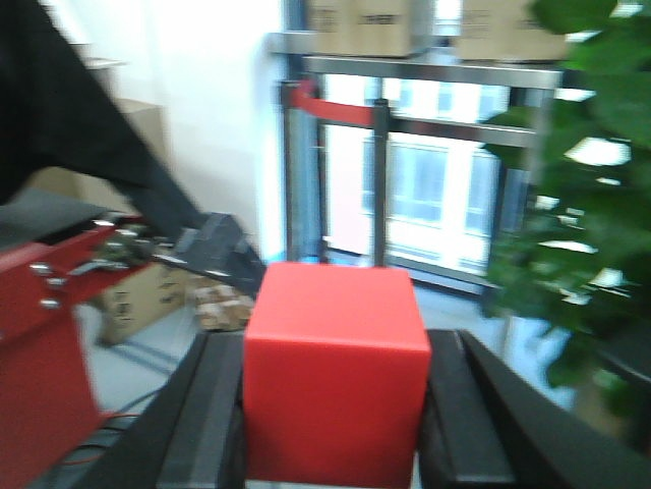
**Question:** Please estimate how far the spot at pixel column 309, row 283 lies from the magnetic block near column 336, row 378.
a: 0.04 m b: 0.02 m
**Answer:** b

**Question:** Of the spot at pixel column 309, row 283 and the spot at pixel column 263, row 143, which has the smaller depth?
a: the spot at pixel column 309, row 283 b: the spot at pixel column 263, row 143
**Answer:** a

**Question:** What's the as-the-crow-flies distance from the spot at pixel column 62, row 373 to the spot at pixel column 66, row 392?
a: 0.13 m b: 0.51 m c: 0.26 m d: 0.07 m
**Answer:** d

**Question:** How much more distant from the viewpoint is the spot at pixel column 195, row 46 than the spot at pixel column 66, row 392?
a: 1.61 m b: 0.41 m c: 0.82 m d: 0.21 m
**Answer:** b

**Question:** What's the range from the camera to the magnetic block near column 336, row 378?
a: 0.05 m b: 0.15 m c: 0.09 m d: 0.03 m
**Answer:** c

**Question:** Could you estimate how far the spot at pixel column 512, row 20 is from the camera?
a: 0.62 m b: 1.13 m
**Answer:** b

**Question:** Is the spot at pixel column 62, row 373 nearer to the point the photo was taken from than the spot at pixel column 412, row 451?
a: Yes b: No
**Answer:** b

